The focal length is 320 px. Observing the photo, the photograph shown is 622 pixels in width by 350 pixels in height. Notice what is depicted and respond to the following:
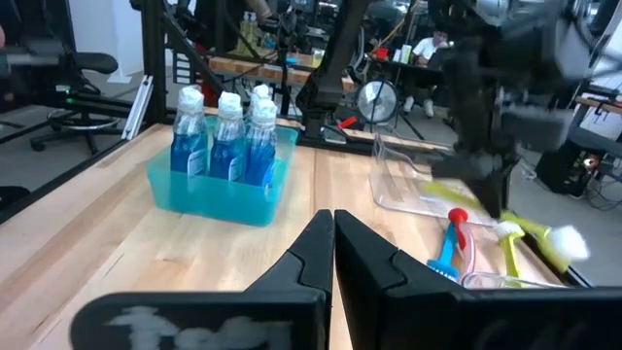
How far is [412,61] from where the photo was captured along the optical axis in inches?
152.41

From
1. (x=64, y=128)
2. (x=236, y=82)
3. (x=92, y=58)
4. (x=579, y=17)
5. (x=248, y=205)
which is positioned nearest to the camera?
(x=579, y=17)

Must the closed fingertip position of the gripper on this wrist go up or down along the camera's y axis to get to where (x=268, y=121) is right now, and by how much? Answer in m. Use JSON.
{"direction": "up", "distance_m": 0.087}

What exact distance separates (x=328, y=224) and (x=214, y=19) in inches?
72.85

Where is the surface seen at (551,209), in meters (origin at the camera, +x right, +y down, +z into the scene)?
(2.053, 0.294, 2.666)

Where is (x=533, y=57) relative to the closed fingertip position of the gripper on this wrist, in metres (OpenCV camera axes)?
(0.206, -0.132, 0.195)

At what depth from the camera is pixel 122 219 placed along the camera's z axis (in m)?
0.413

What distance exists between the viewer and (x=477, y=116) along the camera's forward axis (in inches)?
13.51

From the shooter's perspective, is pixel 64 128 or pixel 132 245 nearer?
pixel 132 245

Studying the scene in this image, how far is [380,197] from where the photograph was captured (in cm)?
57.4

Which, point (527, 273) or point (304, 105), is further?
point (304, 105)

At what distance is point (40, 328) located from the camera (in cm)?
27.0

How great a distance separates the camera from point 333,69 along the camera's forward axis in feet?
2.144

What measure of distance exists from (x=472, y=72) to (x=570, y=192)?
3.637 meters

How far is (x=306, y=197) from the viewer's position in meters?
0.542

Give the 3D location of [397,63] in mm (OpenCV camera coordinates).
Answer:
(1076, -1373, 3906)

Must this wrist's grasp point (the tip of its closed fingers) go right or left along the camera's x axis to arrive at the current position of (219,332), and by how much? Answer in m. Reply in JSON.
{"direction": "left", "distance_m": 0.021}

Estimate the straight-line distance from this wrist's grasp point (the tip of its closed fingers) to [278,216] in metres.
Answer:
0.379

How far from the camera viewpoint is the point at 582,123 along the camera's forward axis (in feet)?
10.651

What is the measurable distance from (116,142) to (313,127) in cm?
40.7

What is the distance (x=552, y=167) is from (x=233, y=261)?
3.795 m

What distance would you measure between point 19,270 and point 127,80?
13.008 ft

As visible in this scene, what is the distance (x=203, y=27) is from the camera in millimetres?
1699

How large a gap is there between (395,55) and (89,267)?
13.462 ft

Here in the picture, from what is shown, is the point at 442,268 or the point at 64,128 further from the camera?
the point at 64,128

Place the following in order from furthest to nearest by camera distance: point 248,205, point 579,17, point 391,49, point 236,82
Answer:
point 391,49 → point 236,82 → point 248,205 → point 579,17

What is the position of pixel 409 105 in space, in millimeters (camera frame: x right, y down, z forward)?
(1334, -928, 4237)
